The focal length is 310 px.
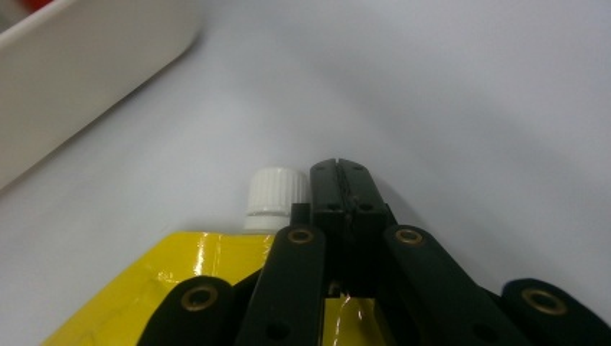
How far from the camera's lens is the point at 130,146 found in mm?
130

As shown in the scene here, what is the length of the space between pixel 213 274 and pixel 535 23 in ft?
0.543

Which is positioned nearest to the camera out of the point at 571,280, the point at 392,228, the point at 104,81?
the point at 392,228

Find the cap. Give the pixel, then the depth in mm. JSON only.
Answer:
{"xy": [274, 199], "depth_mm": 89}

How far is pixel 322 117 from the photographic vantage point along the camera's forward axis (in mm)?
128

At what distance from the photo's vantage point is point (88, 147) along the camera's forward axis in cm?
13.1

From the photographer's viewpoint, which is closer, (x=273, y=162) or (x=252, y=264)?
(x=252, y=264)

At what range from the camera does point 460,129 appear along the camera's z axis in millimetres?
121

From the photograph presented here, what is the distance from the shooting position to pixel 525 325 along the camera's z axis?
0.174ft

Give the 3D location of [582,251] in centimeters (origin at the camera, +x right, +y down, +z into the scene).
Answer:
(9.0, 2.6, 10.1)

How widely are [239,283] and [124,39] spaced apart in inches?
4.02

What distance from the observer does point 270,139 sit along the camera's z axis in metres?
0.126

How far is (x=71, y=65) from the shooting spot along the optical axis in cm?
10.6

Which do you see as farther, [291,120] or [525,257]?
[291,120]

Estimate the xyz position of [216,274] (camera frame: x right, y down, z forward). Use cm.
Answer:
(-2.4, 2.8, 8.4)

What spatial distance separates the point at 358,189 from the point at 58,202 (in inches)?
4.66

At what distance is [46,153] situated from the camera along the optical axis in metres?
0.125

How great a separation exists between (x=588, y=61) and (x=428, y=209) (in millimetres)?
95
